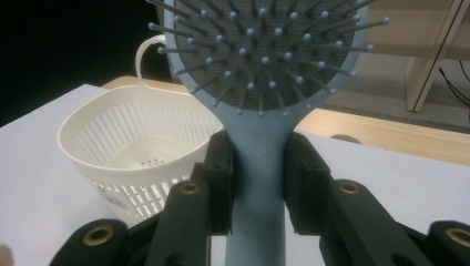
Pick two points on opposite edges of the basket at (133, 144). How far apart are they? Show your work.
True size ≈ 12.2 cm
Edges: (93, 184), (184, 93)
Size in the image = √((184 − 93)² + (184 − 93)²) = 129 px
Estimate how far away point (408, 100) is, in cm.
150.1
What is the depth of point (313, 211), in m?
0.076
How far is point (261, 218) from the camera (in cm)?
9.1
